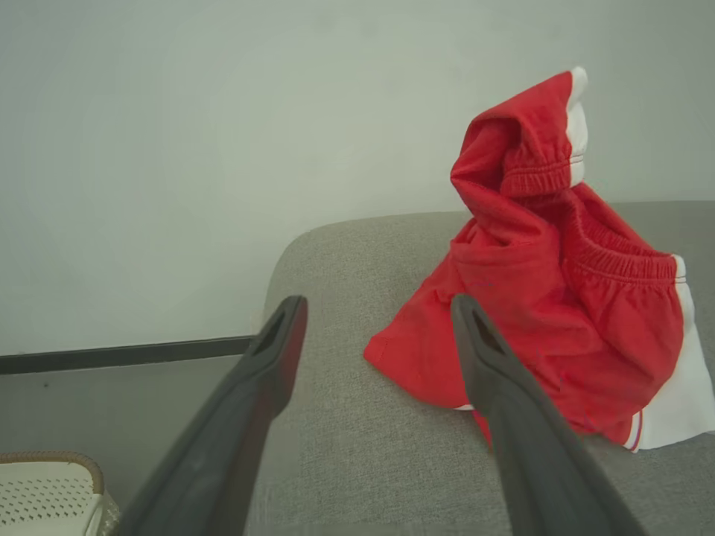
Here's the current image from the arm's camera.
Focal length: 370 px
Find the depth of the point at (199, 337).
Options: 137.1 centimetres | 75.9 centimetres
75.9 centimetres
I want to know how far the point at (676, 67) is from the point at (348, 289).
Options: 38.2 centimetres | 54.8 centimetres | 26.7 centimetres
54.8 centimetres
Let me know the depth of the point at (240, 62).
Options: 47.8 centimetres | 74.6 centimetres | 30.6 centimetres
47.8 centimetres
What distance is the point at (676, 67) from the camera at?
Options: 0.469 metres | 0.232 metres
0.469 metres
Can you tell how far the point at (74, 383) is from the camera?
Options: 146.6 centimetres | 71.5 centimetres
71.5 centimetres
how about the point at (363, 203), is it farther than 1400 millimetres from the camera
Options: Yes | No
No
